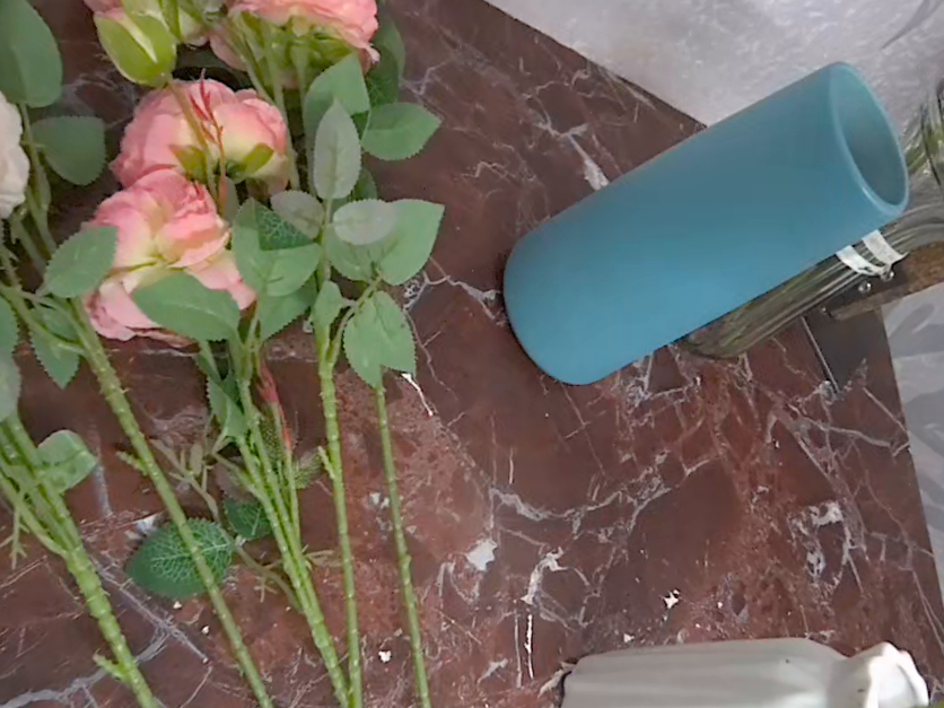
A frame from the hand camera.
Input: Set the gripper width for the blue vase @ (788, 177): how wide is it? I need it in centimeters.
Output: The width of the blue vase @ (788, 177) is 8.3 centimetres.
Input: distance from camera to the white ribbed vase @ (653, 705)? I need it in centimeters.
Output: The white ribbed vase @ (653, 705) is at a depth of 37.8 centimetres.
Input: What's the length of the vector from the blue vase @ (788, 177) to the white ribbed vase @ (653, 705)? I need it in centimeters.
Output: The distance from the blue vase @ (788, 177) to the white ribbed vase @ (653, 705) is 24.4 centimetres.
